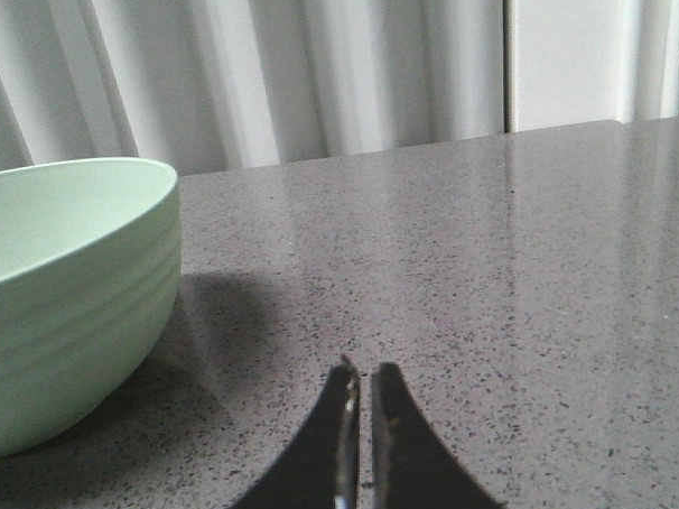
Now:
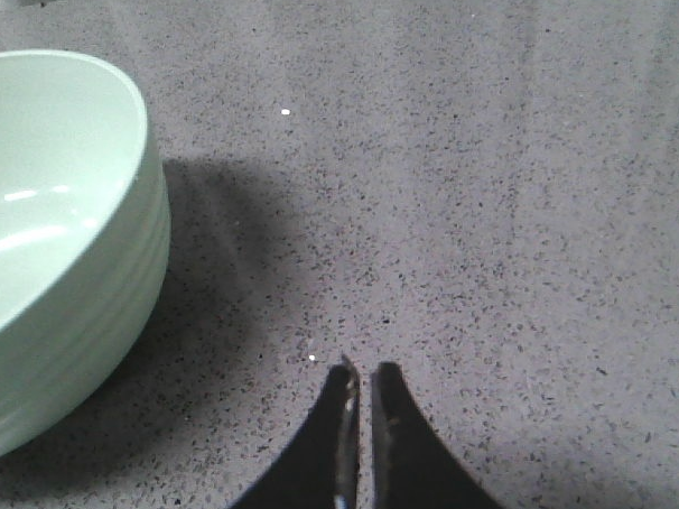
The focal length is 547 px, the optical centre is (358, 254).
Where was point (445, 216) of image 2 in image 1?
[422, 303]
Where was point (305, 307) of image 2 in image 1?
[290, 367]
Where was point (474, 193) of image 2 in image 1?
[449, 288]
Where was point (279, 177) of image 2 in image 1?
[279, 282]
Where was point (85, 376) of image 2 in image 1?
[83, 368]
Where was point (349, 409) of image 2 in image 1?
on the gripper
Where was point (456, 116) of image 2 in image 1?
[435, 241]
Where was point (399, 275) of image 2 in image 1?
[379, 342]
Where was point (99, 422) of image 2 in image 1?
[78, 456]
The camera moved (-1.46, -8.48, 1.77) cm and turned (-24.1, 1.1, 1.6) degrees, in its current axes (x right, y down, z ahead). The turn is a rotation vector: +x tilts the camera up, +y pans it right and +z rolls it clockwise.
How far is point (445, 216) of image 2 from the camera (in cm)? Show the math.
In image 1: (422, 303)
Lens distortion: small
With the camera's turn undone = (422, 303) rotated by (24.1, -1.1, -1.6) degrees = (412, 64)
Shift in y = 64 − 216 = -152 px
Pixels from centre = 64 − 254 = -190 px
Depth = (focal length × move down − pixels from centre × move ahead) ÷ shift = (547 × (-8.48) − (-190) × 1.77) ÷ (-152) = (-4638.56 − (-336.3)) ÷ (-152) = -4302.26 ÷ (-152) = 28.3 cm
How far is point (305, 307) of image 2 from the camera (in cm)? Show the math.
In image 1: (290, 367)
Lens distortion: small
With the camera's turn undone = (290, 367) rotated by (24.1, -1.1, -1.6) degrees = (279, 136)
Shift in y = 136 − 307 = -171 px
Pixels from centre = 136 − 254 = -118 px
Depth = (focal length × move down − pixels from centre × move ahead) ÷ shift = (547 × (-8.48) − (-118) × 1.77) ÷ (-171) = (-4638.56 − (-208.86)) ÷ (-171) = -4429.7 ÷ (-171) = 25.9 cm
